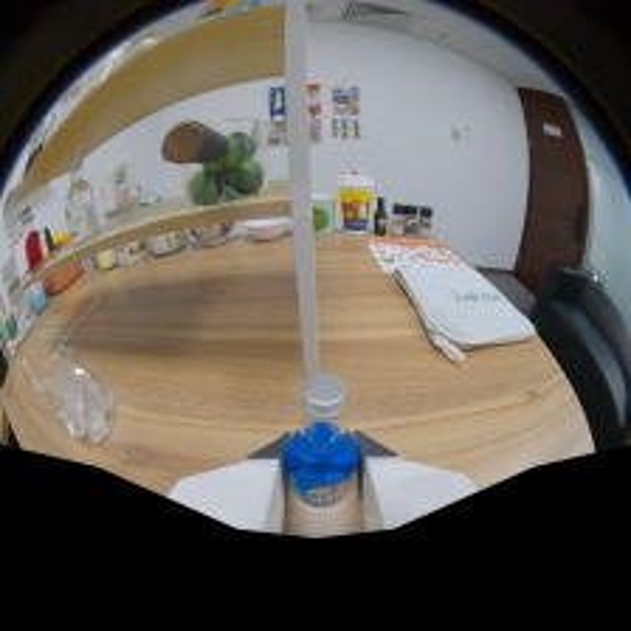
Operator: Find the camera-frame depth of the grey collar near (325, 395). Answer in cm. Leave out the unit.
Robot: 8.7
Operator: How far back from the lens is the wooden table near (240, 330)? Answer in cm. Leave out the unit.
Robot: 28.8
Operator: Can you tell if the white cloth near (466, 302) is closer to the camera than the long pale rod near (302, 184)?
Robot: nope
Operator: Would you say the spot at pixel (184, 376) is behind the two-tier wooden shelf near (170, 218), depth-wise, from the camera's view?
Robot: yep
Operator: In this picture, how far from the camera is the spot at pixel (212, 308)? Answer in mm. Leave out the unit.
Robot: 330
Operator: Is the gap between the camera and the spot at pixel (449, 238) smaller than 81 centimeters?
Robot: nope
